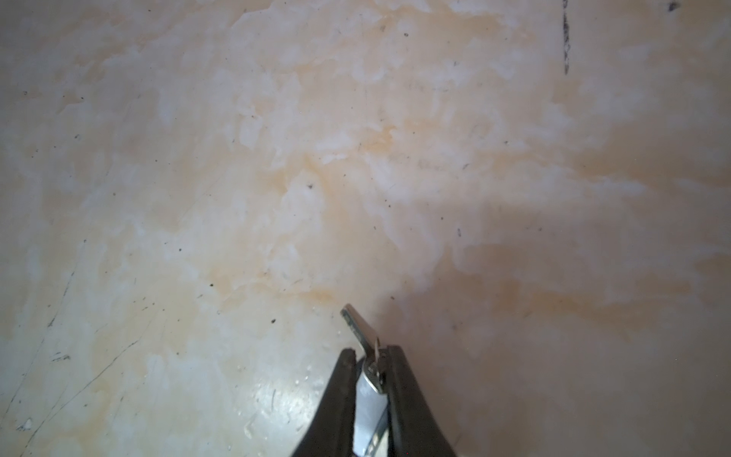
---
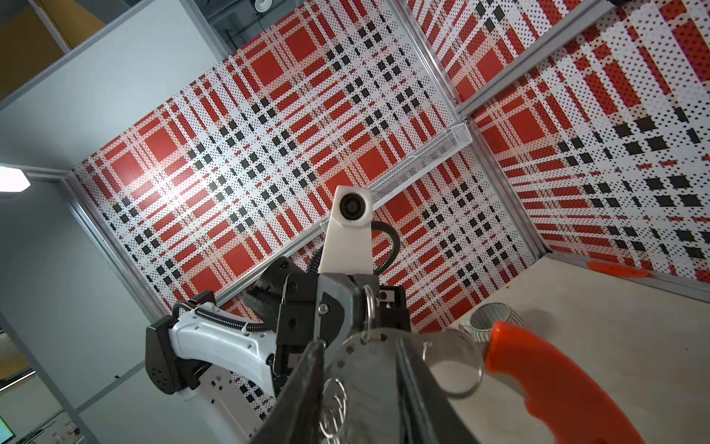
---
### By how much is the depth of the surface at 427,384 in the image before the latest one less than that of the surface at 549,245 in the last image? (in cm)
63.1 cm

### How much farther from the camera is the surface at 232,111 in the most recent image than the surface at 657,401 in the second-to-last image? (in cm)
62.6 cm

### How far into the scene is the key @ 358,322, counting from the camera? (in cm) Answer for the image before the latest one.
11.2 cm

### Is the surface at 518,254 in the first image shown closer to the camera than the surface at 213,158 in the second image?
yes

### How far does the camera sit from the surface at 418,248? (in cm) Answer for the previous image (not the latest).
10.9 cm

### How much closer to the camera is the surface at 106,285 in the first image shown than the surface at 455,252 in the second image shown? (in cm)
60.9 cm

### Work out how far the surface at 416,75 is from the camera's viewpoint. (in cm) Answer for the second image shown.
72.6 cm

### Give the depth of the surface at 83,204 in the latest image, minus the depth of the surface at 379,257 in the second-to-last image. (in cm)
58.0 cm

